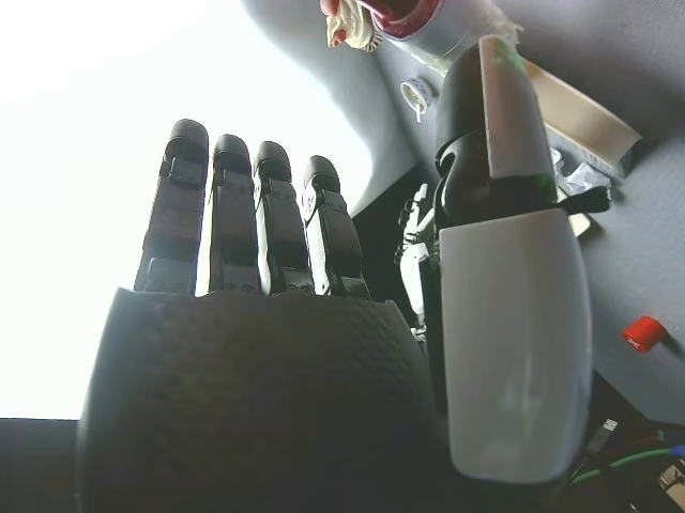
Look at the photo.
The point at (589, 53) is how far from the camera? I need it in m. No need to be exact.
0.21 metres
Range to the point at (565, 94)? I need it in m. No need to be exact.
0.21 metres
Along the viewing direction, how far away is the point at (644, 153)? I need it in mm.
226 millimetres
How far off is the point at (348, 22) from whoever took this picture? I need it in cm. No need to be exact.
26 centimetres
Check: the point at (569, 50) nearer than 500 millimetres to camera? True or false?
true
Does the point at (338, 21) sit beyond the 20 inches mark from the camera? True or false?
false
